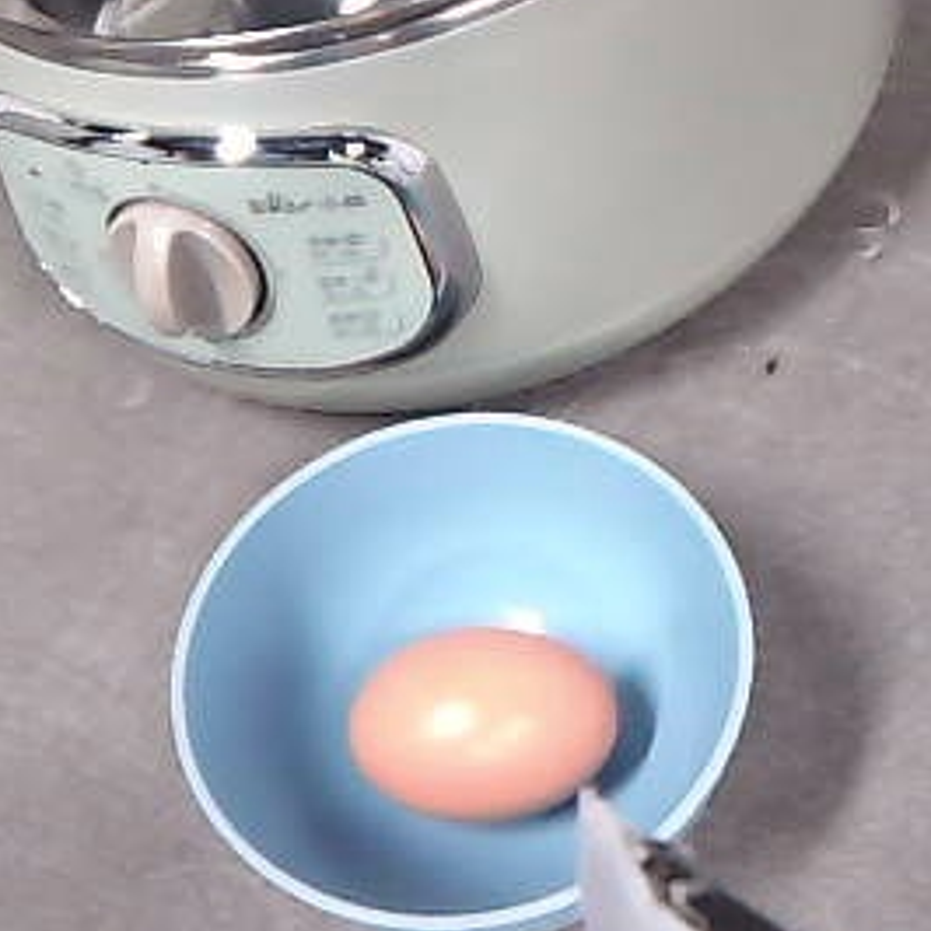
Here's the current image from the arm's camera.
**Question:** Tell me the width of the brown egg near (x=488, y=722) in the real world.
A. 6 centimetres B. 8 centimetres
**Answer:** A. 6 centimetres

**Question:** How far does the brown egg near (x=488, y=722) lie from the point of view of this shot?
A. 33 centimetres B. 10 centimetres C. 18 centimetres
**Answer:** A. 33 centimetres

**Question:** How far does the green steamer near (x=631, y=190) lie from the point of view of this shot?
A. 23 centimetres B. 35 centimetres
**Answer:** B. 35 centimetres

**Question:** depth of the blue plate near (x=281, y=747)
A. 25 centimetres B. 52 centimetres C. 17 centimetres D. 36 centimetres
**Answer:** D. 36 centimetres

